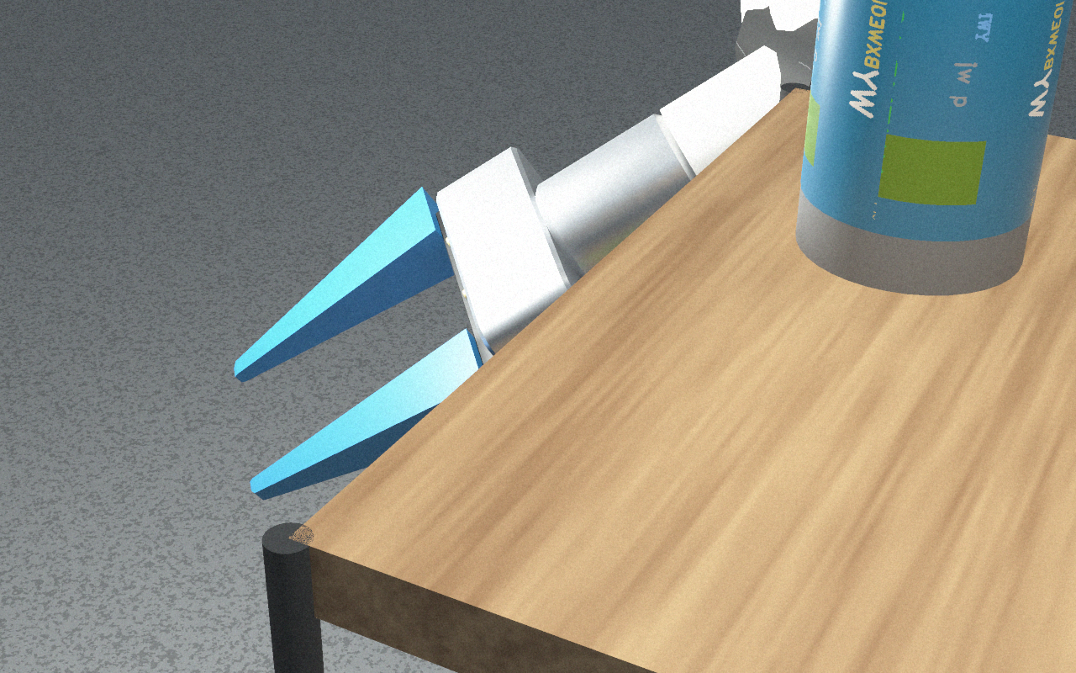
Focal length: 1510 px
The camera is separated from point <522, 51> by 1.972 m.
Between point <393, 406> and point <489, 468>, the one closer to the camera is point <489, 468>.
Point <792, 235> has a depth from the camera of 0.405 m.
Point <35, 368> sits 1.257 m from the camera.
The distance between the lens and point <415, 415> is 0.591 m.
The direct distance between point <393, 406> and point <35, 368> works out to 0.749 m.
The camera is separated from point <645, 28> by 2.064 m.
